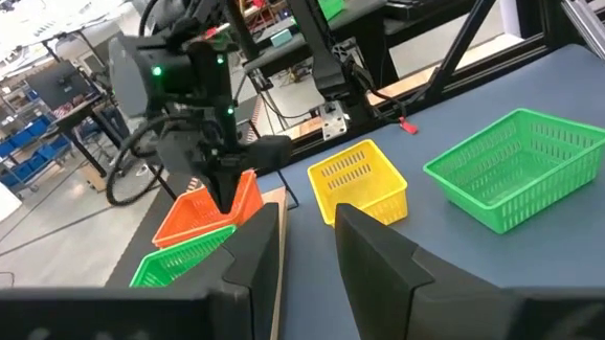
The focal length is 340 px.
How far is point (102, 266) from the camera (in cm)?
245.6
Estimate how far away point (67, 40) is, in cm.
419.1
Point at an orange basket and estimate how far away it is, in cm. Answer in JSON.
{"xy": [194, 219], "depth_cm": 58.6}
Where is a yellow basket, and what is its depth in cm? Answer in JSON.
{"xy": [356, 179], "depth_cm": 56.0}
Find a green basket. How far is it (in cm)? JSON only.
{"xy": [529, 159], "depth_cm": 43.1}
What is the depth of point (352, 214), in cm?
9.4
